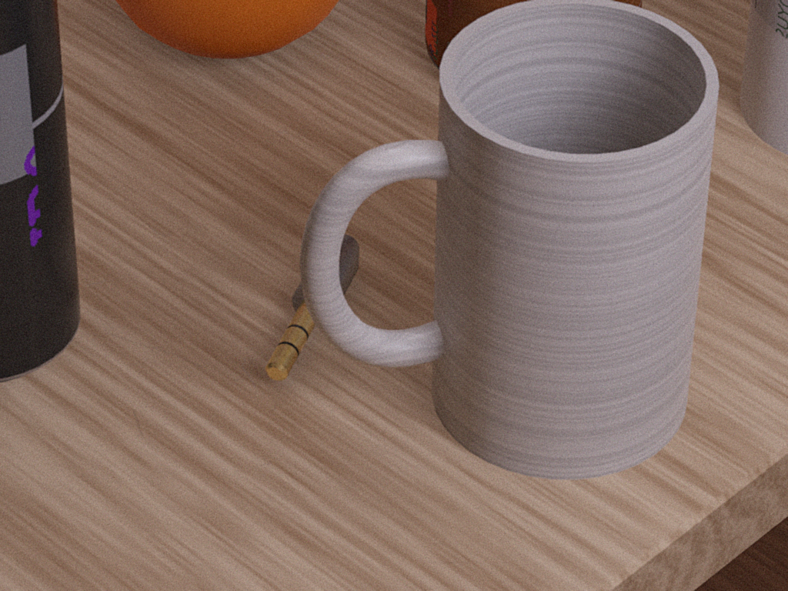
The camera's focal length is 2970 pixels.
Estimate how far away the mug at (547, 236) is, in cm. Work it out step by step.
True span ≈ 10.1 cm
Edge pixels: (310, 212), (702, 252)
Span in pixels = √((702 − 310)² + (252 − 212)²) = 394 px
Distance from the camera = focal length × true span / span in pixels = 2970 × 10.1 / 394 = 76.1 cm
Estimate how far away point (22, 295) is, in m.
0.78
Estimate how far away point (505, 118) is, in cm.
77.6
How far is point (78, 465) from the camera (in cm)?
77.8
